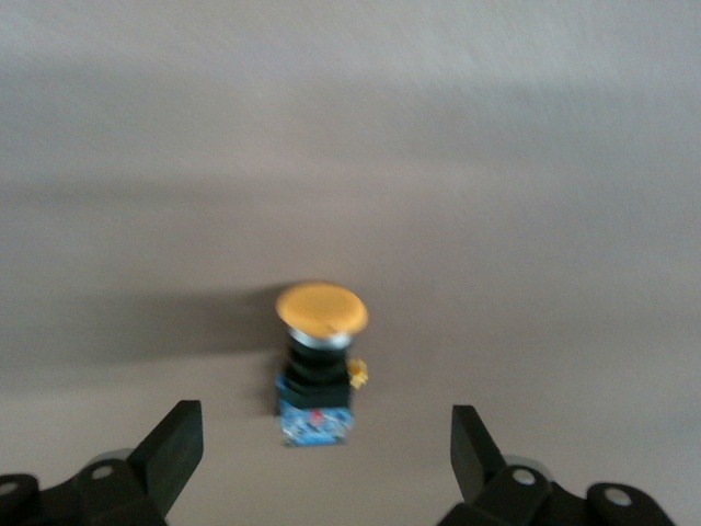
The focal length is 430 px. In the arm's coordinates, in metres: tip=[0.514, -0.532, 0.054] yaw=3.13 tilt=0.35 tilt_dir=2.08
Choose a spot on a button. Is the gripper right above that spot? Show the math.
Button: at (320, 357)
Spot straight below the gripper: (318, 378)
Gap right in the picture ~ 0.002 m
Gap up in the picture ~ 0.011 m
Picture right, in the arm's axes = (cos(yaw), sin(yaw)) = (cos(3.13), sin(3.13)) = (-1.000, 0.012)
Picture up, in the arm's axes = (-sin(yaw), cos(yaw)) = (-0.012, -1.000)
Move = gap right * picture right + gap up * picture up = 0.002 * (-1.000, 0.012) + 0.011 * (-0.012, -1.000) = (-0.002, -0.011) m
Target = tip + move = (0.514, -0.532) + (-0.002, -0.011) = (0.512, -0.543) m
Length of the move = sqrt((-0.002)**2 + (-0.011)**2) = 0.011 m
Lined up (within 0.02 m)? 0.011 < 0.02, so yes
